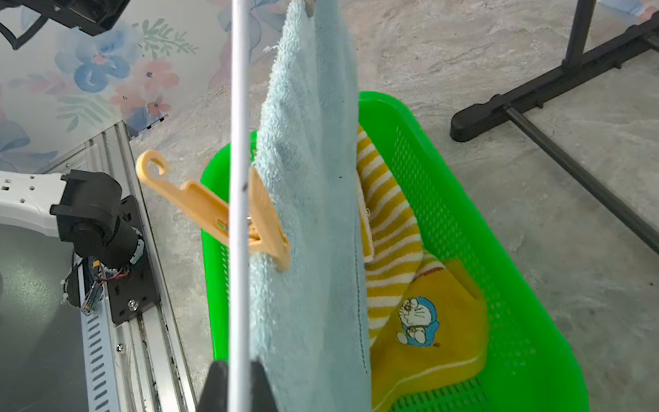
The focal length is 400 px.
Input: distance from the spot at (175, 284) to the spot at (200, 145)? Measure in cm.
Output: From the spot at (175, 284) to the spot at (200, 145) it is 23.9 centimeters.
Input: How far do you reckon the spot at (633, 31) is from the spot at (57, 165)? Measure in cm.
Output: The distance separating the spot at (633, 31) and the spot at (57, 165) is roughly 94.1 centimeters.
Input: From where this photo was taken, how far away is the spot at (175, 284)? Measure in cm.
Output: From the lens, the spot at (175, 284) is about 53.2 centimeters away.
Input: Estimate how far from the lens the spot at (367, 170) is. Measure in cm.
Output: The spot at (367, 170) is at a depth of 43.2 centimeters.
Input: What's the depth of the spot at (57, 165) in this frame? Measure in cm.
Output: In this image, the depth of the spot at (57, 165) is roughly 72.0 centimeters.
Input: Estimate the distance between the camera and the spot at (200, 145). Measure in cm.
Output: The range from the camera to the spot at (200, 145) is 66.6 centimeters.
